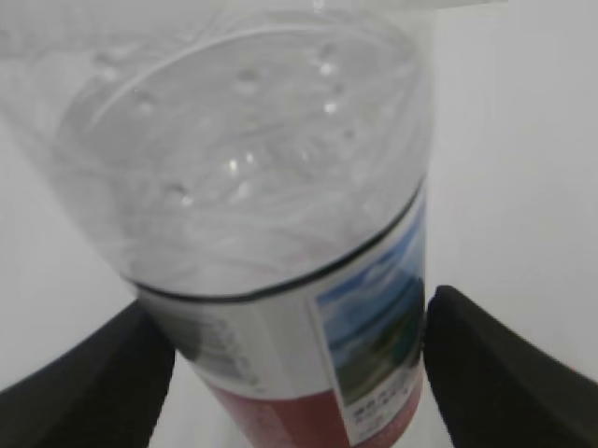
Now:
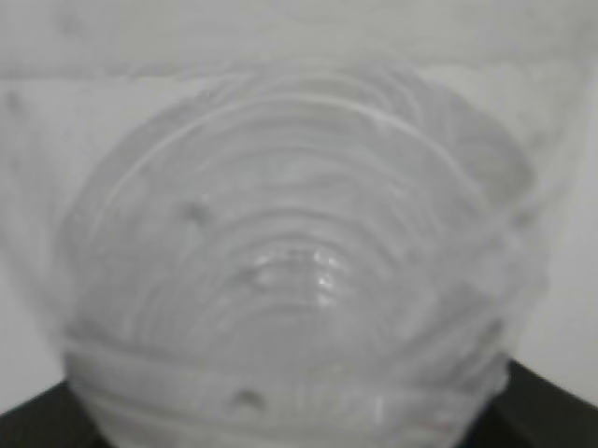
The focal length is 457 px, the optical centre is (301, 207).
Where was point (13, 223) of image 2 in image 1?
out of view
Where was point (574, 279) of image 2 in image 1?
[505, 195]
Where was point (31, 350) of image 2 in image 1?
out of view
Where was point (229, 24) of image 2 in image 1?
out of view
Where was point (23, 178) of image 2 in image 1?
out of view
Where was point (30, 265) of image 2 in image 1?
out of view
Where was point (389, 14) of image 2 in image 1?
out of view
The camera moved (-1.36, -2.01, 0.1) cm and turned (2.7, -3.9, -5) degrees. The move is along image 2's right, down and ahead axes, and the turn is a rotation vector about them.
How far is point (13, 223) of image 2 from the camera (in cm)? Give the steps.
Match in image 1: out of view, so can't triangulate
Depth by eye: about 31.9 cm
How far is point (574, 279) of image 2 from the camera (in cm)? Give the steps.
Match in image 1: (505, 195)
Lens distortion: small
With the camera's turn undone = (505, 195) rotated by (-2.7, 3.9, 5) degrees = (543, 236)
Shift in y = 236 - 279 = -43 px
Pixels from centre = 236 - 207 = 29 px
Depth = (focal length * move down - pixels from centre * move ahead) / shift = (457 * (-2.01) - 29 * 0.1) / (-43) = (-918.57 - 2.9) / (-43) = -921.47 / (-43) = 21.4 cm
